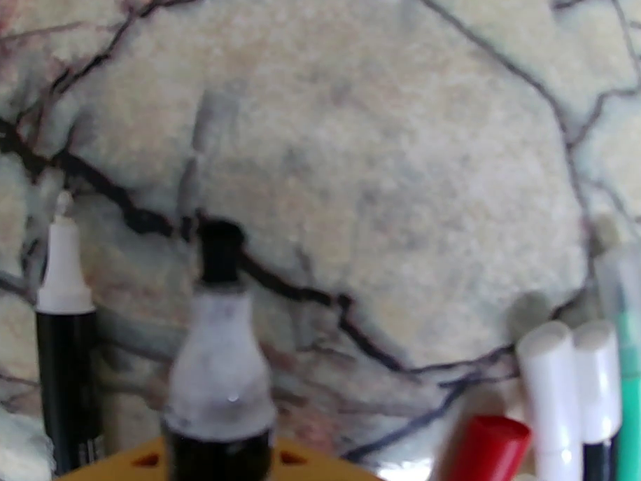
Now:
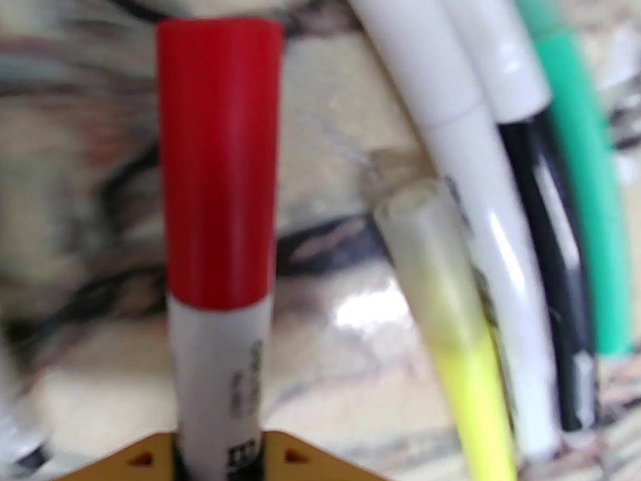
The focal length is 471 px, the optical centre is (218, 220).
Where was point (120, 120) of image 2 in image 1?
[334, 430]
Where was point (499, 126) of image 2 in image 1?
[584, 445]
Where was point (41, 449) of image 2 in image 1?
out of view
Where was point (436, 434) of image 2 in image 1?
out of view
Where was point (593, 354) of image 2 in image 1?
out of view
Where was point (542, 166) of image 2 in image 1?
[602, 467]
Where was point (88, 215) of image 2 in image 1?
out of view
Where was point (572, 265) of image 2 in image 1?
out of view
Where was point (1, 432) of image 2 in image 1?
out of view
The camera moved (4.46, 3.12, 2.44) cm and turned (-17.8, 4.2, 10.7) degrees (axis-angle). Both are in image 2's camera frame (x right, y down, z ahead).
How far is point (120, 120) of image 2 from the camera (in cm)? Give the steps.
In image 1: (334, 430)
Lens distortion: too large to triangulate
Estimated depth ≈ 8.9 cm
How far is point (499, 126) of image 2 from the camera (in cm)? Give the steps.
In image 1: (584, 445)
Lens distortion: too large to triangulate
Estimated depth ≈ 7.5 cm
